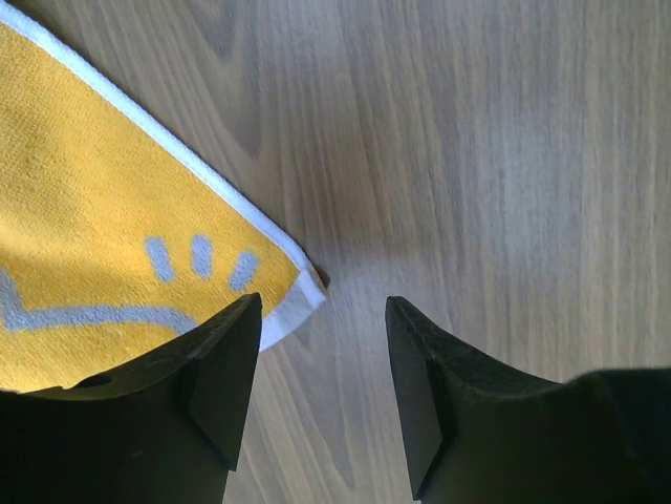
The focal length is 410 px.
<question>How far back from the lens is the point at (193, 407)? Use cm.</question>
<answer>8.5 centimeters.</answer>
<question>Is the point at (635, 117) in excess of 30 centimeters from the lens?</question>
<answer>Nope.</answer>
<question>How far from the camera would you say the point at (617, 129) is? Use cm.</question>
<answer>14.3 centimeters.</answer>
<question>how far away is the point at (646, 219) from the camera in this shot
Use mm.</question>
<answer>154 millimeters.</answer>
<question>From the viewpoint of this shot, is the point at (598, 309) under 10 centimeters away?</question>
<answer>Nope.</answer>
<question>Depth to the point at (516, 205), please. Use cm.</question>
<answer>15.7 centimeters.</answer>
